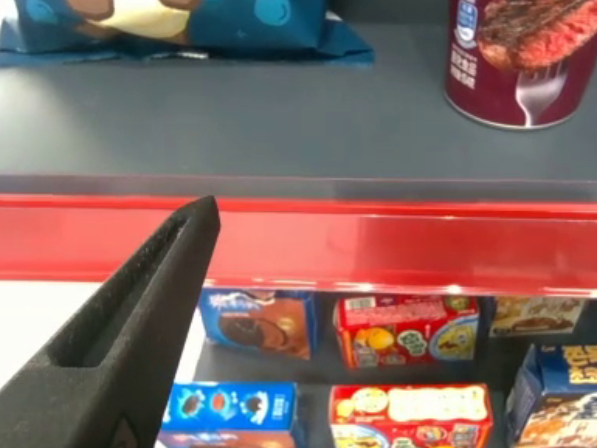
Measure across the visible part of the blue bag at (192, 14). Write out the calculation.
Actual span ≈ 15.3 cm
Endpoints: (17, 14), (326, 14)
Apparent span = 326 - 17 = 309 px
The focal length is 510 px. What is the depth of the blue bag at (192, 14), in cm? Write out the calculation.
Depth = focal length · actual span / apparent span = 510 · 15.3 / 309 = 25.3 cm
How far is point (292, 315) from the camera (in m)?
0.529
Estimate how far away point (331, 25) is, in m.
0.277
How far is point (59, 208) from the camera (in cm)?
21.8
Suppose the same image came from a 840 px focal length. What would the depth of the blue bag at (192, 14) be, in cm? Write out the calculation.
Depth = focal length · actual span / apparent span = 840 · 15.3 / 309 = 41.6 cm
